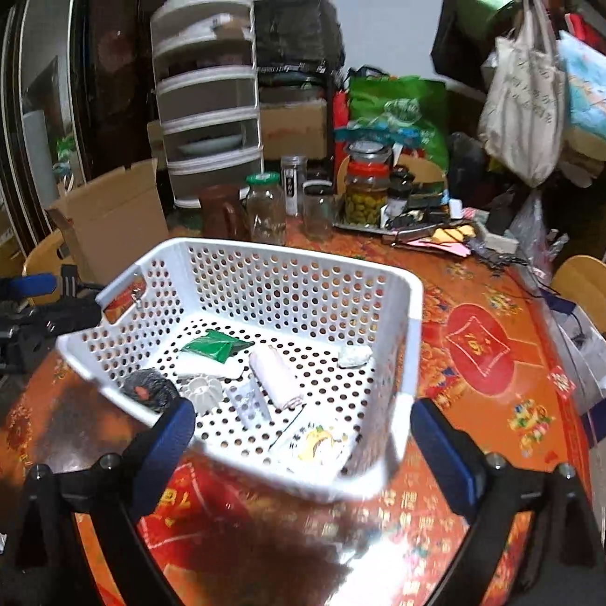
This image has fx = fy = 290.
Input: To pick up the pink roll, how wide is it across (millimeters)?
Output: 36 mm
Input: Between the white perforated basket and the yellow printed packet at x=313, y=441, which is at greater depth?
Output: the yellow printed packet
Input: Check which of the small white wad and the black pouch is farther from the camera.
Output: the small white wad
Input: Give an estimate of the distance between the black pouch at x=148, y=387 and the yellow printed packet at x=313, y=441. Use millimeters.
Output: 178 mm
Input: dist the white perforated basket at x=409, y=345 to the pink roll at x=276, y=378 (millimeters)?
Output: 145 mm
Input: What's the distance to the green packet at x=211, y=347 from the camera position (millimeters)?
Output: 309 mm
